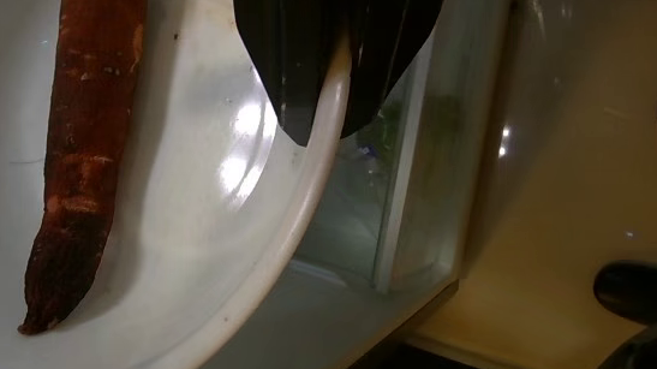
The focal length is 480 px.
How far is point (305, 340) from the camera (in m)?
0.354
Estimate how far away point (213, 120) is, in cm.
13.3
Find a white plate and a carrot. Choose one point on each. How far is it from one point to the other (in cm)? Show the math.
White plate: at (220, 194), depth ≈ 12.8 cm
Carrot: at (102, 15), depth ≈ 13.2 cm
Difference in the image plane ≈ 6.0 cm
Depth difference = 13.2 - 12.8 = 0.4 cm
Distance = √(difference in the image plane² + depth difference²) = √(6.0² + 0.4²) = 6.0 cm
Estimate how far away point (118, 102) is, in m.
0.135
